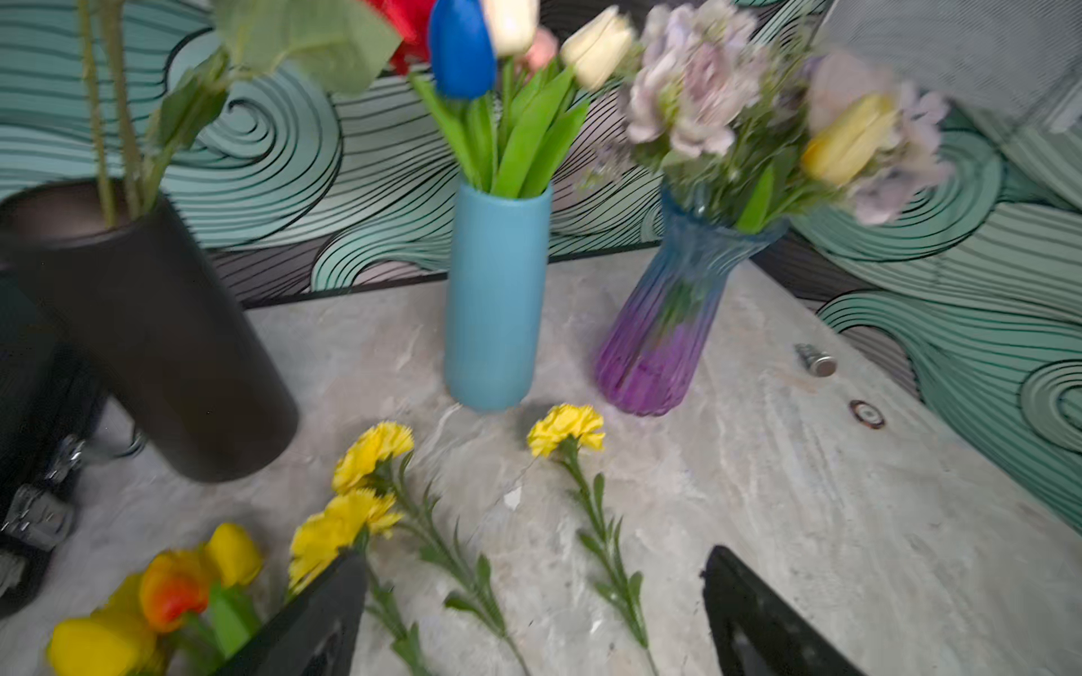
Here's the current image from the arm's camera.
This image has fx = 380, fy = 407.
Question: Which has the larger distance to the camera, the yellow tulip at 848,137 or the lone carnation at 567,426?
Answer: the lone carnation

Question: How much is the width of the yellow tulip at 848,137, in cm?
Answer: about 3.0 centimetres

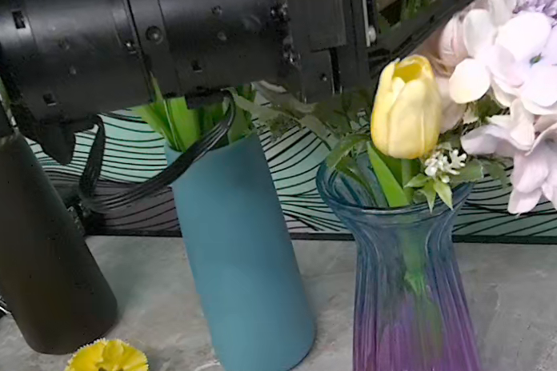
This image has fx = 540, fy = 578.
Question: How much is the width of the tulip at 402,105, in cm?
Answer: about 3.3 centimetres

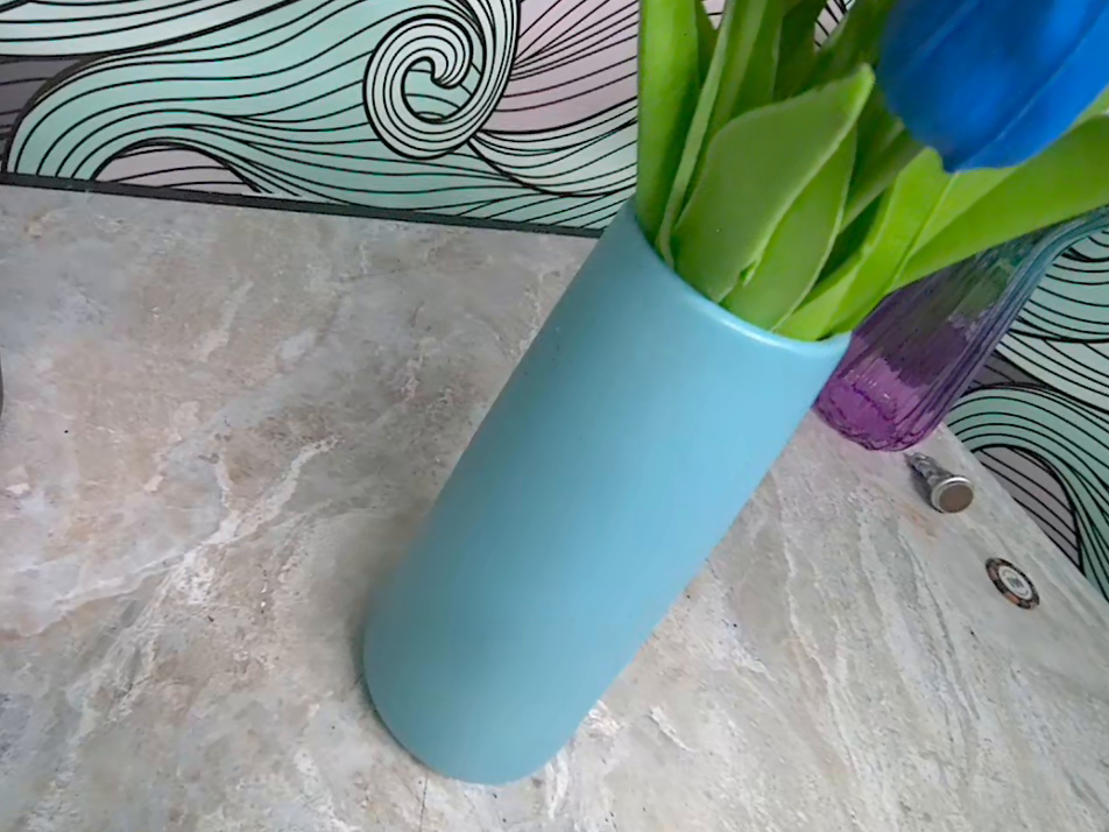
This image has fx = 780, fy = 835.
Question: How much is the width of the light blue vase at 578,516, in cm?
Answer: about 8.3 centimetres

